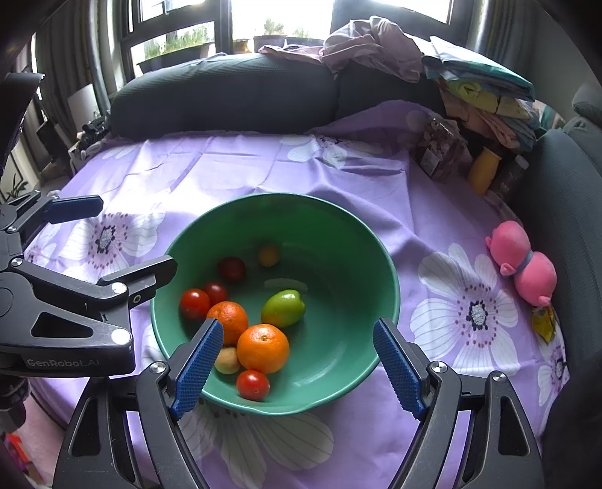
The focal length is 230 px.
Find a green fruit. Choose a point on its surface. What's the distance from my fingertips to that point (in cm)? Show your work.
Where the fingertips would meet: at (301, 322), depth ≈ 12.9 cm
Green fruit: at (283, 309), depth ≈ 20.9 cm
Ahead = object depth − fingertip depth = 20.9 − 12.9 = 8.0 cm
Right of the fingertips ≈ -1.6 cm
Down from the fingertips ≈ 1.1 cm
Distance = √(ahead² + right² + down²) = √(8.0² + (-1.6)² + 1.1²) = 8.2 cm
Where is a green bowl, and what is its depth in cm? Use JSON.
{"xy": [329, 250], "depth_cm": 24.9}
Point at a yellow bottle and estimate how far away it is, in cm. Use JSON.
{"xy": [484, 169], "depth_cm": 41.0}
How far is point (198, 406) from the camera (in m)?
0.152
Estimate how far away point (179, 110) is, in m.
0.483
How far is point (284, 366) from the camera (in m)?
0.201
